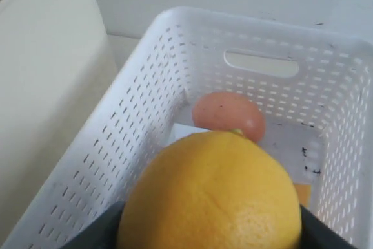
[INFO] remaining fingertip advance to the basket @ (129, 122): 9.5 cm
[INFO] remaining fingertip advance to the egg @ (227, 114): 11.9 cm
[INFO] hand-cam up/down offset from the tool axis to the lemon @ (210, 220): up: 2.8 cm
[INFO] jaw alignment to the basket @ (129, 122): left: 4.9 cm and up: 1.0 cm
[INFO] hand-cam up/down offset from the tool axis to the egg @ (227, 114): up: 0.8 cm
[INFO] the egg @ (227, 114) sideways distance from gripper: right: 1.6 cm
